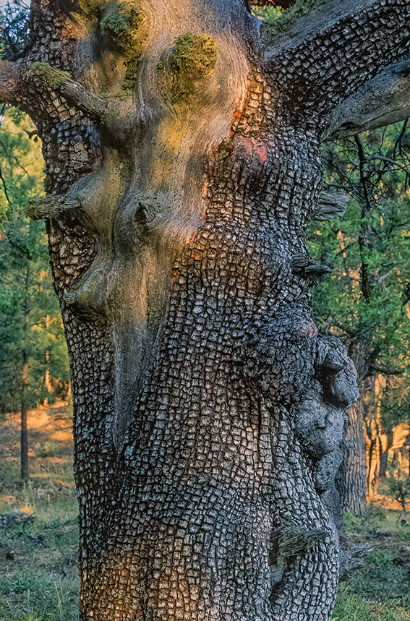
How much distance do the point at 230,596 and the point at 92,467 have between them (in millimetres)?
1009

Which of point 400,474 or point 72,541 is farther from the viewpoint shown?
point 400,474

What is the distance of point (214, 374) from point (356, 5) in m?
2.23

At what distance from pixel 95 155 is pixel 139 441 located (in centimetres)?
168

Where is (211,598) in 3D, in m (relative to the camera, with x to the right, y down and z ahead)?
(0.03, 1.38, 3.26)

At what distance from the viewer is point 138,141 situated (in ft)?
12.9

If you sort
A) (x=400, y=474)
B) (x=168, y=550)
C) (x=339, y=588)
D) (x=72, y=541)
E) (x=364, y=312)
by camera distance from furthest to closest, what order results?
1. (x=400, y=474)
2. (x=364, y=312)
3. (x=72, y=541)
4. (x=339, y=588)
5. (x=168, y=550)

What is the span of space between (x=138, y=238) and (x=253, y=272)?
0.64 meters

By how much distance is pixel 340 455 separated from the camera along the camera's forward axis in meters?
3.96

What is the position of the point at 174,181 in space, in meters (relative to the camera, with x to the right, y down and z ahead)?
(-0.16, -0.70, 3.79)

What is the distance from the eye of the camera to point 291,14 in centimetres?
410

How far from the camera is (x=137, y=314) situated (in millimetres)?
3759

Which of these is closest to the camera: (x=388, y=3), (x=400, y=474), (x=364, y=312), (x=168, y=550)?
(x=168, y=550)

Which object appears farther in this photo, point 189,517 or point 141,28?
point 141,28

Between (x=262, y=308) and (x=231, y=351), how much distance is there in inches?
12.2

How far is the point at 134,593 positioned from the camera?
11.0 feet

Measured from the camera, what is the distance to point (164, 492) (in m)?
3.40

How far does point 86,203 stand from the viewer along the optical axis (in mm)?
3910

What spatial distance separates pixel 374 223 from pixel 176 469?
10.9 metres

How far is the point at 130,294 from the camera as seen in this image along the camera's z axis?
12.4ft

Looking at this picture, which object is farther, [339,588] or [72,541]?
[72,541]

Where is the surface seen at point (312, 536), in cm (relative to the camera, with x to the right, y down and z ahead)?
(53, 113, 339)

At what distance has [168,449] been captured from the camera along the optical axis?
11.3 feet
